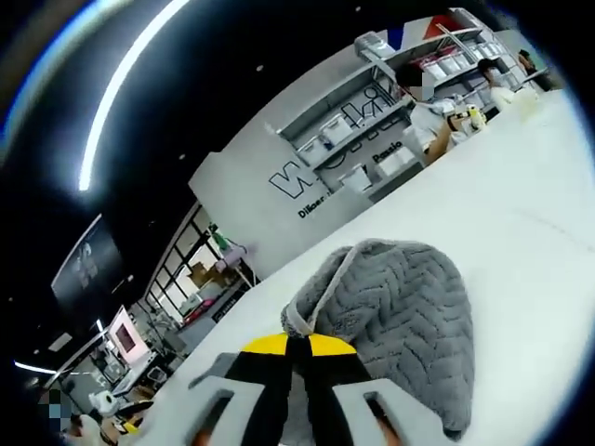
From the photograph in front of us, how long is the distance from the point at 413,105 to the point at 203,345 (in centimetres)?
322.0

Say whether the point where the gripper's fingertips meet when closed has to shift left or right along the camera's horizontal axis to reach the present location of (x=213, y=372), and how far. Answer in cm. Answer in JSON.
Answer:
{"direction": "left", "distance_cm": 22.9}

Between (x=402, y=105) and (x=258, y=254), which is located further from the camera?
(x=258, y=254)

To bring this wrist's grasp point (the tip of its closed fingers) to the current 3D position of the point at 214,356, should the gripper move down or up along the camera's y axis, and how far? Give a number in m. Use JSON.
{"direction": "down", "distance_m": 0.346}

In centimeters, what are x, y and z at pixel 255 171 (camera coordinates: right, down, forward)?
(-63.9, -100.1, 270.7)

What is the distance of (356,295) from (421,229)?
1.089ft

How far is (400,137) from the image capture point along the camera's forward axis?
211.3cm

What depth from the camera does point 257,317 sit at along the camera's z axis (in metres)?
0.640

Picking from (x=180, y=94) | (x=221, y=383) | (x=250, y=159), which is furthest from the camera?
(x=250, y=159)

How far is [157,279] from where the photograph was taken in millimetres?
4997

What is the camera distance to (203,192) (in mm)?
2887

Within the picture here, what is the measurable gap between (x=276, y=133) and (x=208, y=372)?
7.053ft

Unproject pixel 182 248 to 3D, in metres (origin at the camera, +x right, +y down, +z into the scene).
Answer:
(-2.891, 0.226, 4.273)

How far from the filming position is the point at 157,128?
165.0 cm

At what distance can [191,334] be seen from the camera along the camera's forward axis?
90.13 inches

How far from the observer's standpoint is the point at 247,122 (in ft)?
8.305

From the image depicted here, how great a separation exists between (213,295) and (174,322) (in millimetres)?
931

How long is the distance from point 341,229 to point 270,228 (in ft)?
6.628

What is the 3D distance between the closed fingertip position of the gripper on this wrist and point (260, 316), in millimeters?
564

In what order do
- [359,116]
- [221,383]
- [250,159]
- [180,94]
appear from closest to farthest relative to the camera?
[221,383]
[180,94]
[359,116]
[250,159]

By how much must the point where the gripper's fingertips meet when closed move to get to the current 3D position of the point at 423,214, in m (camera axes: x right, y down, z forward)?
(0.303, -0.119, 0.292)

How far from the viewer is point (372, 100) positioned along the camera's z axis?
6.697ft

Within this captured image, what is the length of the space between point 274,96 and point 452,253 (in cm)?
313.5

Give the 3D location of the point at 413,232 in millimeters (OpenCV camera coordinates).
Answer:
(259, -15, 390)

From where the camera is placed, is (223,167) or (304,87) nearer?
(304,87)

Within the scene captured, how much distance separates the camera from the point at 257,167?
2.688 meters
